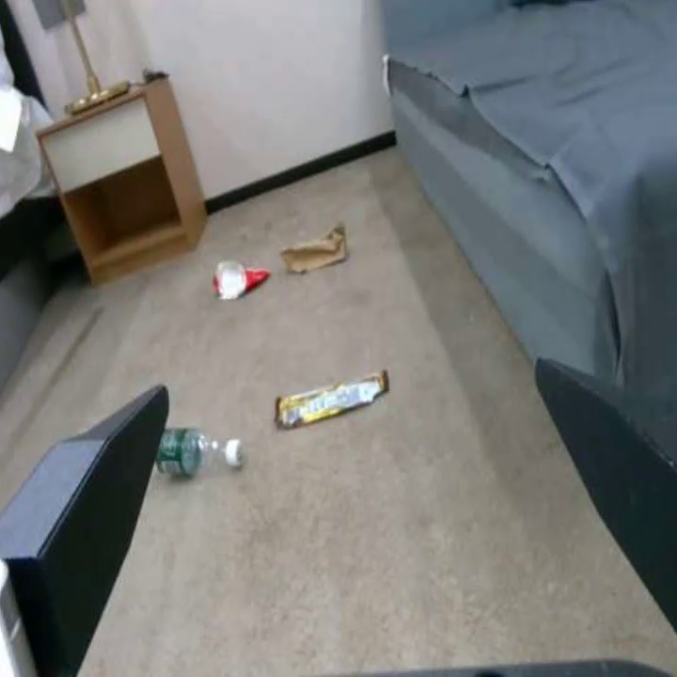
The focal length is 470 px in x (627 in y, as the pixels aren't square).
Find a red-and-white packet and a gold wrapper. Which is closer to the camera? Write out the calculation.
Red-and-white packet: pixel (233, 280), depth ≈ 128.1 cm
Gold wrapper: pixel (324, 402), depth ≈ 82.9 cm
Comparison: 82.9 < 128.1
Closer to the camera: gold wrapper
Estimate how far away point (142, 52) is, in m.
1.74
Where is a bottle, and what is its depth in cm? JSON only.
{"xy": [186, 448], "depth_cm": 77.0}
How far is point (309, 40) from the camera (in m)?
1.75
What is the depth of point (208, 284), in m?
1.40
